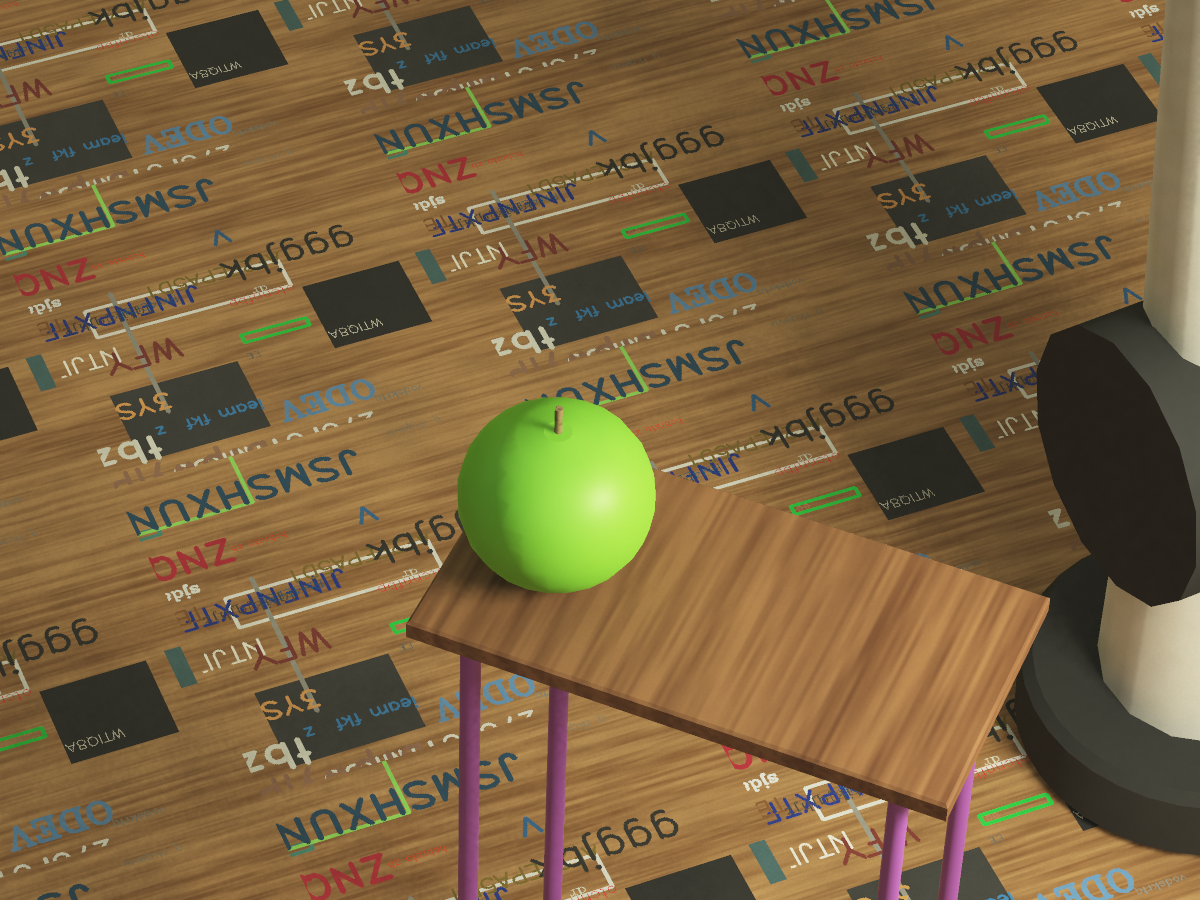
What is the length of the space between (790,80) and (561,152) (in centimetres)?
11.1

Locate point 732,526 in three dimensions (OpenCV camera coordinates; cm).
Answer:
(4.2, 2.4, 149.4)

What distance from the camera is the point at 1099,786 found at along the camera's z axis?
68.42 inches

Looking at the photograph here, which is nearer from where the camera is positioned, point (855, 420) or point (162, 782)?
point (162, 782)

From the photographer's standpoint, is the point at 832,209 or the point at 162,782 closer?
the point at 162,782

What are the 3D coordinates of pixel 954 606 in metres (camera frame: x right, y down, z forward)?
(0.111, 0.049, 1.473)

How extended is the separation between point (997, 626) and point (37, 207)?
64.0 centimetres

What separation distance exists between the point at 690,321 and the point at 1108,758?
0.302 metres

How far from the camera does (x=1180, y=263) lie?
1.597 m

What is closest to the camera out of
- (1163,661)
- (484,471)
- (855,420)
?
(484,471)

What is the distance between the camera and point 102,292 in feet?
6.360

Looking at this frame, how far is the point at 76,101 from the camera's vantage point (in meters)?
2.019

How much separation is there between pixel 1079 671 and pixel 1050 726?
0.092 feet

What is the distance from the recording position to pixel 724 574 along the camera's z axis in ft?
4.856

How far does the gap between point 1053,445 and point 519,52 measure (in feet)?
1.452

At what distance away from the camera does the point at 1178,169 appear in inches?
62.03

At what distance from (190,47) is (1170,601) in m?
0.594

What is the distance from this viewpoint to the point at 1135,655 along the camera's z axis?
68.06 inches

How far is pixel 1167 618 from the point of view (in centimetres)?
170.3

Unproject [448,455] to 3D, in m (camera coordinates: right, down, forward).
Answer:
(-0.061, 0.002, 1.880)

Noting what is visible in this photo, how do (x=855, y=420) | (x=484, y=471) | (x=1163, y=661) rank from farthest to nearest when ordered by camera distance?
(x=855, y=420), (x=1163, y=661), (x=484, y=471)

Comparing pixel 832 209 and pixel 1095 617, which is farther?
pixel 832 209

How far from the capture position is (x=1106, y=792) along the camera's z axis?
173.7 centimetres
